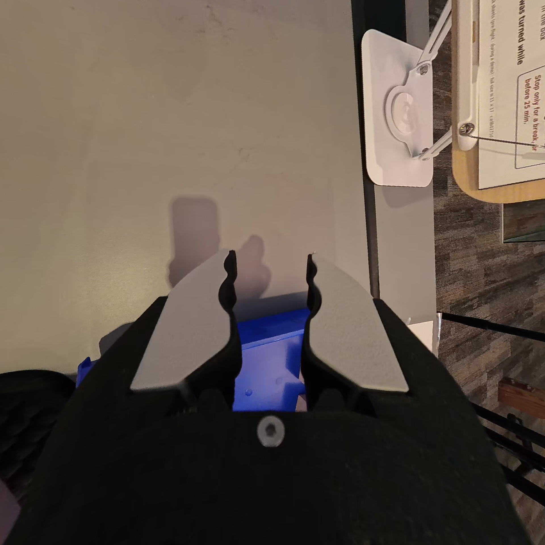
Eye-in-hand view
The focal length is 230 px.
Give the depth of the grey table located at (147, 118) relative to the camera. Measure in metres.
0.233
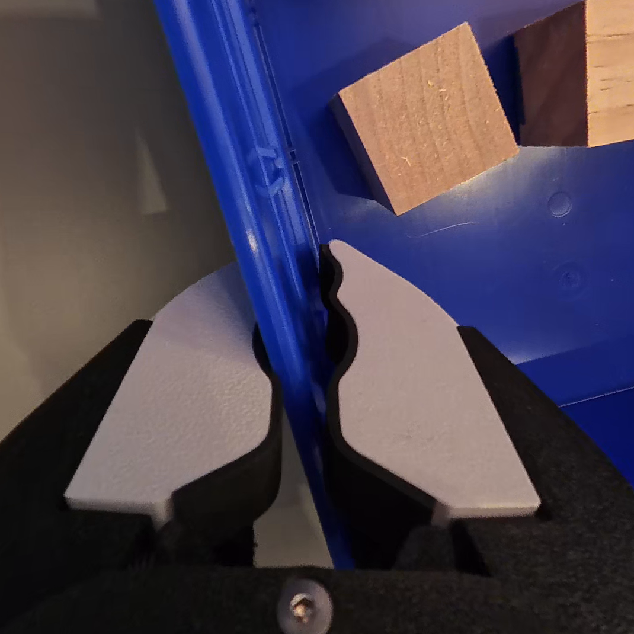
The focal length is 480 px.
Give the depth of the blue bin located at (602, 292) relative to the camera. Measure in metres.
0.191
